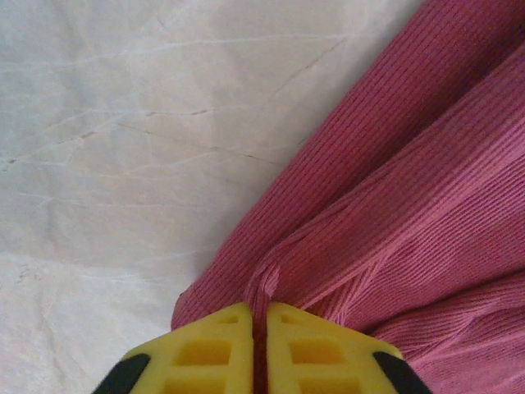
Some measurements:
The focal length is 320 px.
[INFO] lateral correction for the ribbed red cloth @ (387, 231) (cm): 4 to the right
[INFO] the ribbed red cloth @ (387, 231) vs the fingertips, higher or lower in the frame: higher
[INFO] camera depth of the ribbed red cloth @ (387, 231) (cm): 9
